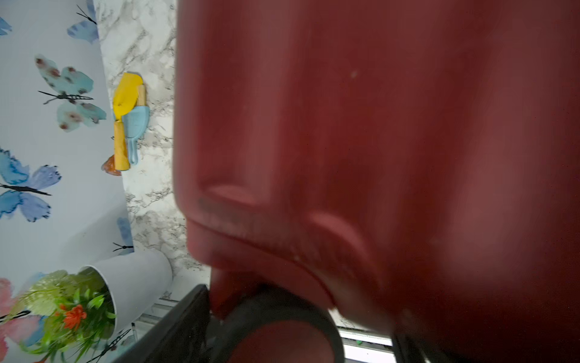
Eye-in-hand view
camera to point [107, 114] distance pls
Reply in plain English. Point [107, 114] lies at roughly 50.4 centimetres from the camera.
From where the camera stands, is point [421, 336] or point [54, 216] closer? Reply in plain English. Comparing how far point [421, 336] and point [54, 216] are from the camera, the nearer is point [421, 336].
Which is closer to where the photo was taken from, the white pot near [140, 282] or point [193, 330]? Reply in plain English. Of the white pot near [140, 282] and point [193, 330], the camera is closer to point [193, 330].
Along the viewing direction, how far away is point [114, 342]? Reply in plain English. In this image, the depth of point [114, 342] is roughly 48.8 centimetres.
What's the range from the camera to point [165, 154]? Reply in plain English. Looking through the camera, point [165, 154] is about 41.8 centimetres away.
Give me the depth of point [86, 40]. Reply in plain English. The distance from the camera to point [86, 40] comes out to 47.9 centimetres.
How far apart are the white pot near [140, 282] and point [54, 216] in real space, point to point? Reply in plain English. The vector from the white pot near [140, 282] to point [54, 216] has a length of 24.2 centimetres.
